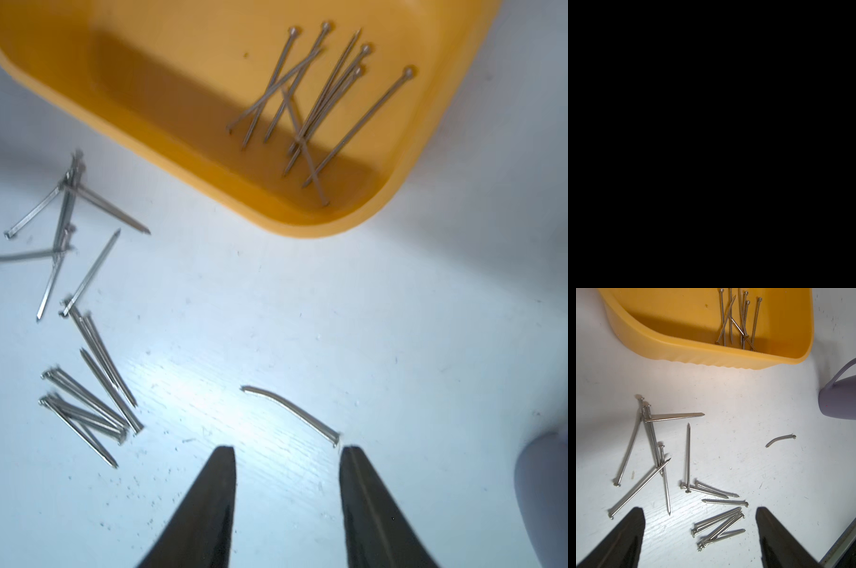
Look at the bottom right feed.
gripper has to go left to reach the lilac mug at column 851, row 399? nope
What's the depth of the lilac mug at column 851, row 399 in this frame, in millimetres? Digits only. 274
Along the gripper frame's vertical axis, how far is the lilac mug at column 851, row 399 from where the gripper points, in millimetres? 2 up
